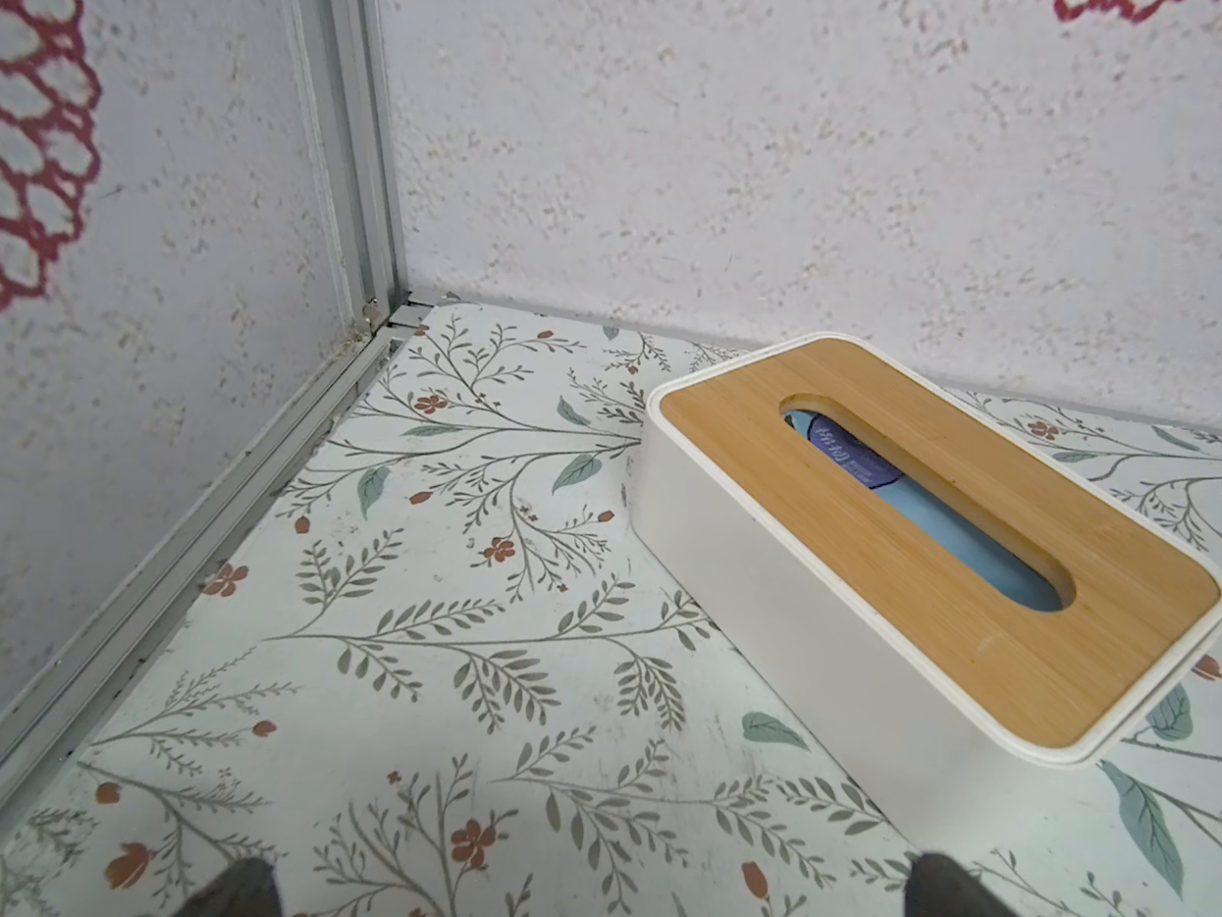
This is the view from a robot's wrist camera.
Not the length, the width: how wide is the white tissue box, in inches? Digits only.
4.8
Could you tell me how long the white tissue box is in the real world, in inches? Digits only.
6.8
